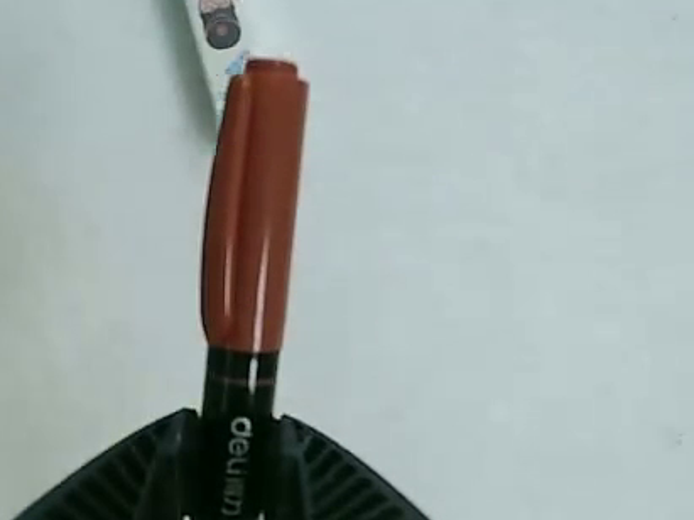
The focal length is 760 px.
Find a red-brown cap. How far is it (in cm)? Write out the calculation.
Position in the image: (260, 144)
Endpoints: (237, 349), (266, 60)
Size in pixels = √((266 − 237)² + (349 − 60)²) = 290 px
Physical size ≈ 4.6 cm
Depth = focal length × physical size ÷ size in pixels = 760 × 4.6 ÷ 290 = 12.1 cm
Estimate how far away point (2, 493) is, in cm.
23.2
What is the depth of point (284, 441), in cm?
12.5
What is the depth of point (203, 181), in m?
0.22
